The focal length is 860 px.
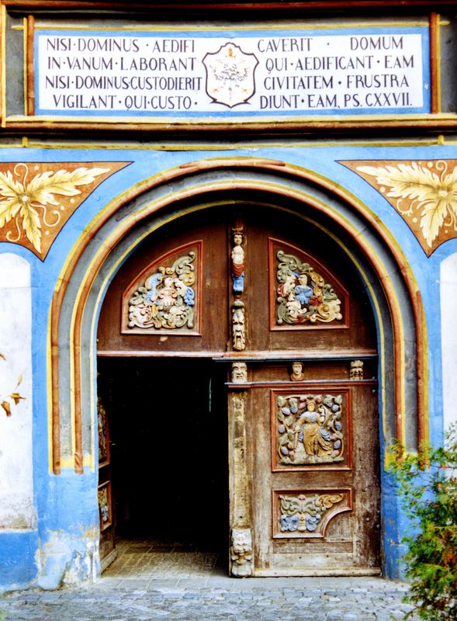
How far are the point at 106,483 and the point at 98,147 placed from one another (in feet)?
10.0

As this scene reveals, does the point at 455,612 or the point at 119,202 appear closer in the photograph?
the point at 455,612

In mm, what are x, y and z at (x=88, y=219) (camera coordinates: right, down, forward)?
(-1181, -771, 7266)

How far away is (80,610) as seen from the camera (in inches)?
258

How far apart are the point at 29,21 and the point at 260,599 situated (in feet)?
16.9

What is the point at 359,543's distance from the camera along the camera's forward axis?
24.6 feet

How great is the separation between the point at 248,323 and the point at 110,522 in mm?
2331

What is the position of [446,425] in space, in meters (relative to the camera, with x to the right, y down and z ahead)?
(1.82, 0.96, 7.18)

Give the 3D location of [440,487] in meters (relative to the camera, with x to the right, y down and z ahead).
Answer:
(1.28, 1.07, 5.20)

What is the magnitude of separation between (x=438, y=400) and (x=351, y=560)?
1609 millimetres

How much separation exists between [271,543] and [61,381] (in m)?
2.31

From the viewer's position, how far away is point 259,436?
7.58 m

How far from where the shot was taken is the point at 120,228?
730 cm

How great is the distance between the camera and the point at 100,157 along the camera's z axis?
7309mm

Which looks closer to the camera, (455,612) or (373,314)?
(455,612)

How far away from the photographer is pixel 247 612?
645cm

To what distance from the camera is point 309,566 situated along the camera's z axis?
24.6 feet

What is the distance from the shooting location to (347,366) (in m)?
7.56

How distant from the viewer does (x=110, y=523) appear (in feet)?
26.5

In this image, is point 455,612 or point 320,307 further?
point 320,307

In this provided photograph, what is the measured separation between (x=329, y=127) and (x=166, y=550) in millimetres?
4507
